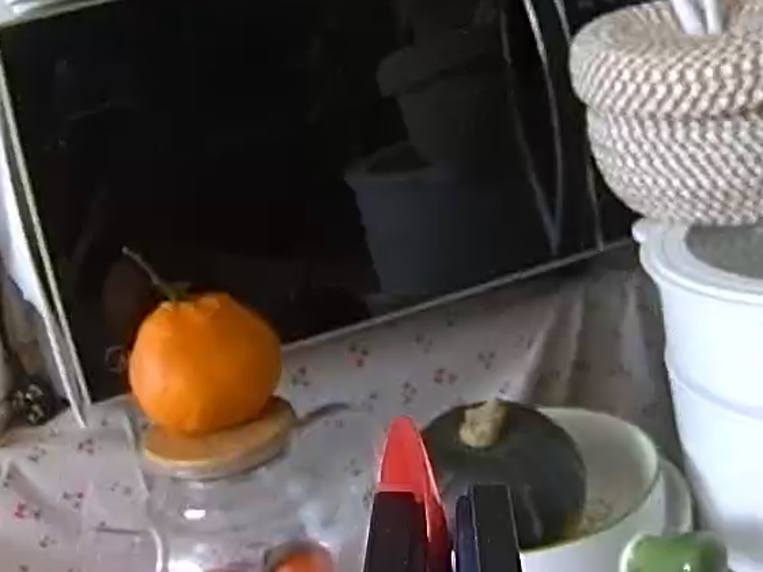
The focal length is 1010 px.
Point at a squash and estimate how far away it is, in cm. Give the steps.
Position in the image: (475, 443)
Endpoints: (486, 401), (538, 546)
Size in pixels = √((538 − 486)² + (546 − 401)²) = 154 px
Actual size ≈ 7.7 cm
Distance = focal length × actual size ÷ size in pixels = 1010 × 7.7 ÷ 154 = 50.5 cm
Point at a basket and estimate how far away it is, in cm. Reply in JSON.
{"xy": [724, 105], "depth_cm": 47.8}
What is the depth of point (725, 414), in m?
0.47
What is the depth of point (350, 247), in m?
0.67
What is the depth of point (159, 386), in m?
0.51
